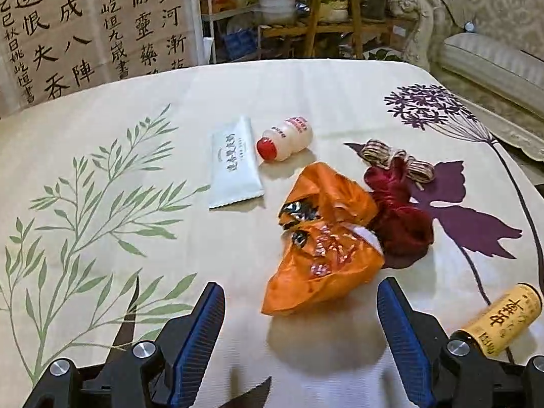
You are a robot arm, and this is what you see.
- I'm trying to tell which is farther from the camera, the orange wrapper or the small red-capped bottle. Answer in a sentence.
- Looking at the orange wrapper and the small red-capped bottle, the one further back is the small red-capped bottle.
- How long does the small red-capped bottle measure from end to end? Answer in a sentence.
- The estimated length of the small red-capped bottle is 4.3 cm.
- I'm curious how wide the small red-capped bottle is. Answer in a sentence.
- The breadth of the small red-capped bottle is about 2.4 cm.
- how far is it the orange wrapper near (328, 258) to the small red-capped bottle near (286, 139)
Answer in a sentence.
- The distance separating the orange wrapper near (328, 258) and the small red-capped bottle near (286, 139) is roughly 11.2 cm.
